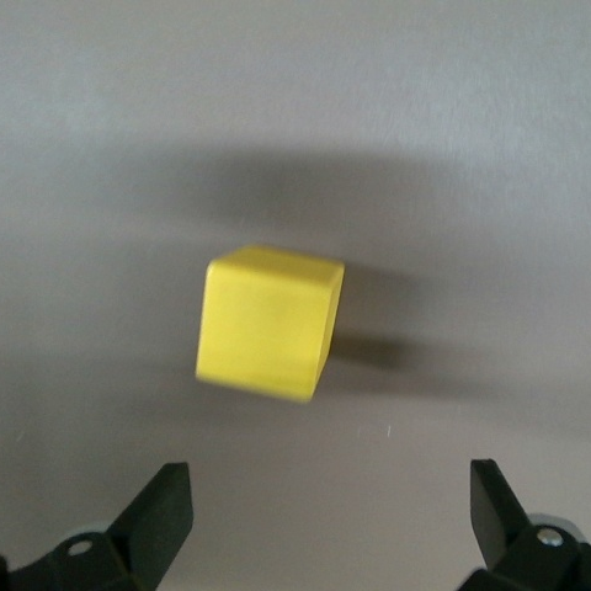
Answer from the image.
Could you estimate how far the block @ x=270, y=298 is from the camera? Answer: 0.192 m
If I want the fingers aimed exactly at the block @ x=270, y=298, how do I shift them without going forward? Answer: left: 0.026 m / up: 0.056 m
